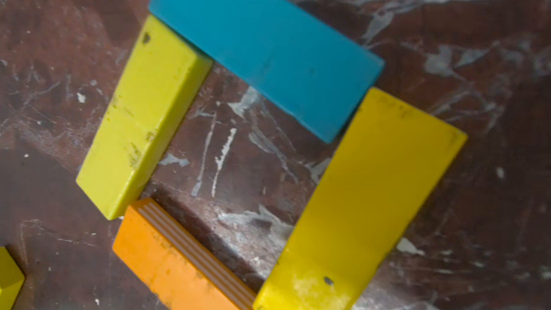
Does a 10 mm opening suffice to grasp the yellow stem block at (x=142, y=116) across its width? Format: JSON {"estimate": false}
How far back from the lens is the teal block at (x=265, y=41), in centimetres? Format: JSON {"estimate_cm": 11}
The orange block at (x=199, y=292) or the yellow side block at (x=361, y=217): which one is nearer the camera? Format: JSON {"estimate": "yellow side block"}
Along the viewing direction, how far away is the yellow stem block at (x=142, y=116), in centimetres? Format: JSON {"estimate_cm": 13}
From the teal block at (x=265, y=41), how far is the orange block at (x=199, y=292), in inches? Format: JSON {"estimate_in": 4}
